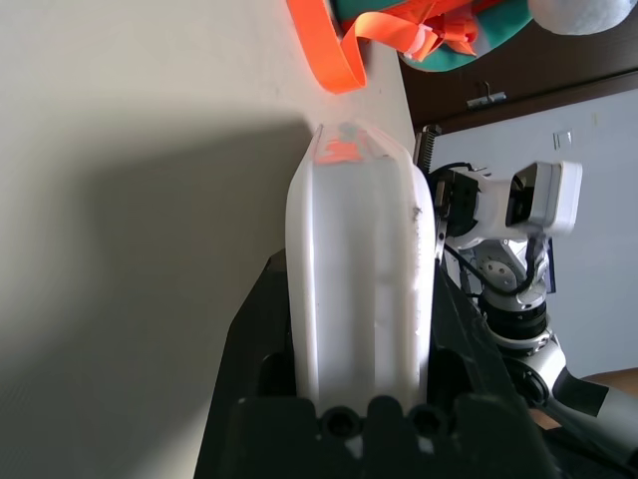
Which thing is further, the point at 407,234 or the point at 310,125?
the point at 310,125

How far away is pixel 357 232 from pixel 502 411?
0.129 ft

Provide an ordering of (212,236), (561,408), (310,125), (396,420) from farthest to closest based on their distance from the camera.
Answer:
(561,408) > (310,125) > (212,236) > (396,420)

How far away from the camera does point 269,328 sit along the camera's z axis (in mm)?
83

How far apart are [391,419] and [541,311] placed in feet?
1.454

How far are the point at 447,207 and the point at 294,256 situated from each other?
10.49 inches

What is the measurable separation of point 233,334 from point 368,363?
28 millimetres

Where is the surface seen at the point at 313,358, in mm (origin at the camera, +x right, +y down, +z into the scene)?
(-1, 23, 76)

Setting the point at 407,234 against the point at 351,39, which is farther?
the point at 351,39

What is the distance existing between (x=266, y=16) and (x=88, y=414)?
219 mm

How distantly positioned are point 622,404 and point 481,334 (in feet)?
1.498

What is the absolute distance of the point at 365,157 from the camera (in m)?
0.080

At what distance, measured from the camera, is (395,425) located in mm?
61

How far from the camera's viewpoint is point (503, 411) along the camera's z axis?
2.47 inches

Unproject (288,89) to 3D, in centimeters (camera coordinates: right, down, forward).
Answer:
(-2.0, -9.4, 24.5)

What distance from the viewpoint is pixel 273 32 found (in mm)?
234

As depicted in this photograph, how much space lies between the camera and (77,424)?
9.5 centimetres

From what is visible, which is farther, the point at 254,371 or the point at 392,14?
the point at 392,14

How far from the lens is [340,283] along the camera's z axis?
0.077 meters

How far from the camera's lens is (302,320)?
0.077 meters

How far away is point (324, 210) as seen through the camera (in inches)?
3.04

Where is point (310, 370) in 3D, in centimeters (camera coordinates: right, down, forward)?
(-0.2, 2.5, 7.6)

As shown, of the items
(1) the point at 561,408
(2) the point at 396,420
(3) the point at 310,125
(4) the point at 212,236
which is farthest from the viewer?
(1) the point at 561,408
